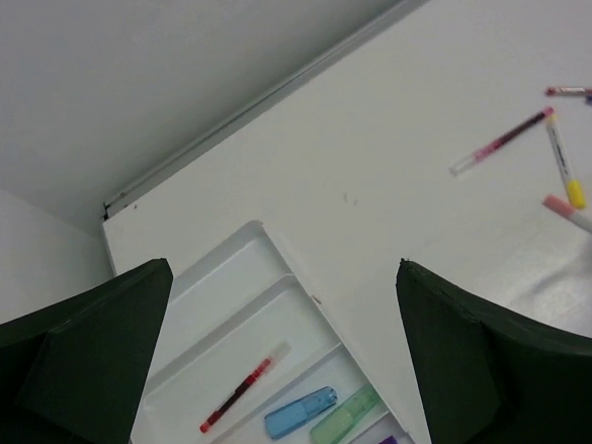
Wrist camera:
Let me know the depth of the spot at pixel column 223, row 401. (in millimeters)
466 mm.
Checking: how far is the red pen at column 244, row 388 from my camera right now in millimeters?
460 mm.
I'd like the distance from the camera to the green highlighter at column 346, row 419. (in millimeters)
407 mm.
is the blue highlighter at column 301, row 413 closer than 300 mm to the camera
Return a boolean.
False
